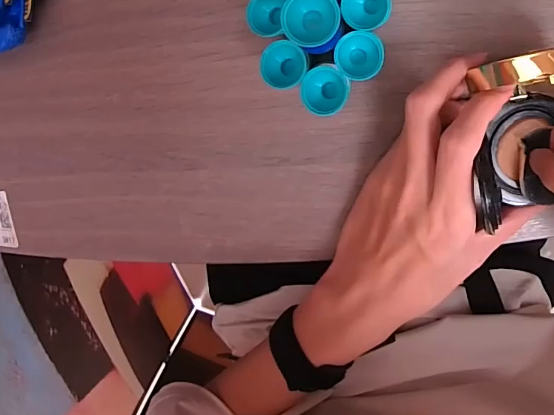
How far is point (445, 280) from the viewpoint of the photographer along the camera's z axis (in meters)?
0.254

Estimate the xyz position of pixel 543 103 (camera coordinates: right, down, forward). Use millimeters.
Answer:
(159, -61, 235)

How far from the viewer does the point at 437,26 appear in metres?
0.246

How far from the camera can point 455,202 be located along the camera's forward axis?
213 millimetres

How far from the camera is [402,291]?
0.256 meters

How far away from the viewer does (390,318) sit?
0.268 meters

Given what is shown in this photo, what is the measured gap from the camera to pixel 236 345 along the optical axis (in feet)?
1.449

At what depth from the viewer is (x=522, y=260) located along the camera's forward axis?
15.74 inches

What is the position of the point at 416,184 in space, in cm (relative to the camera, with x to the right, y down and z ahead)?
(7.2, -1.1, 22.7)

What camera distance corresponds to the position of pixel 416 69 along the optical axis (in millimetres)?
257

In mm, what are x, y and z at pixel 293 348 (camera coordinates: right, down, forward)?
(6, 94, 299)

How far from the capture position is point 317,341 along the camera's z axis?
28.8 cm

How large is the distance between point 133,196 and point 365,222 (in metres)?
0.166
